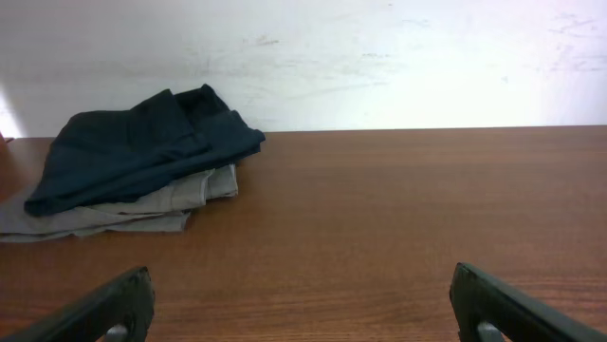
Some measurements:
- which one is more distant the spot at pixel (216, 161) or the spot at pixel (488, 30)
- The spot at pixel (488, 30)
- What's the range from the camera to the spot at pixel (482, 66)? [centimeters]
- 57.4 centimetres
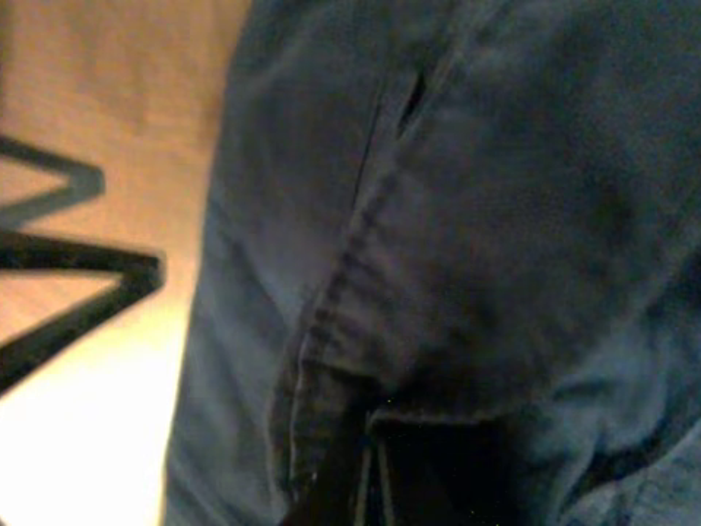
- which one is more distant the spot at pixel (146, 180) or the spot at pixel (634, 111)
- The spot at pixel (146, 180)
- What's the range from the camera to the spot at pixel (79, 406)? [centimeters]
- 39.5 centimetres
